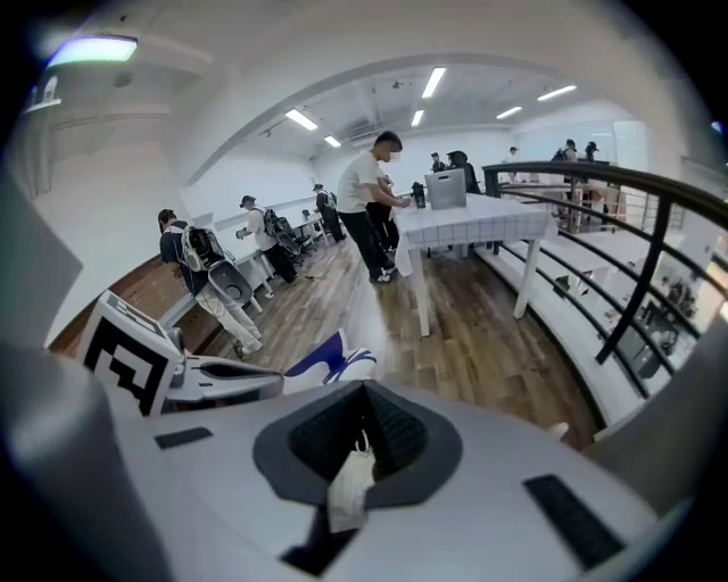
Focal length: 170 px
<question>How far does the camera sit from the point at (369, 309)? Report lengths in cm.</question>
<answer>160.7 cm</answer>
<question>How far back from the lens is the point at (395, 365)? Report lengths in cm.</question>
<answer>105.0 cm</answer>
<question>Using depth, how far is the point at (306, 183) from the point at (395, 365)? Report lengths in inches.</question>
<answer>231.8 in</answer>
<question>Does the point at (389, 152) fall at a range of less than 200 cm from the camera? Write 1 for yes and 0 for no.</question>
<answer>1</answer>
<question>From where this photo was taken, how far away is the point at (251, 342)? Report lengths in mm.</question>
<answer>1519 mm</answer>
